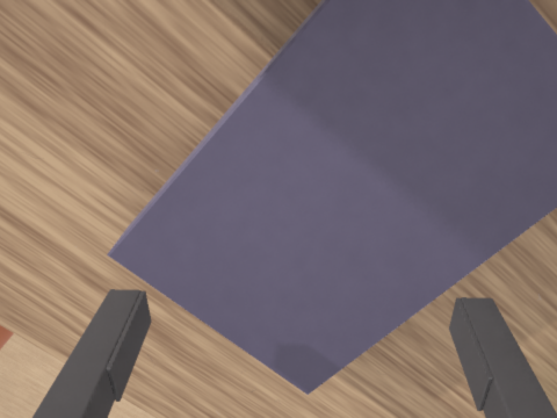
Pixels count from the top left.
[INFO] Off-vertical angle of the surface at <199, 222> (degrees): 90 degrees
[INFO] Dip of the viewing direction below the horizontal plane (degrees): 63 degrees
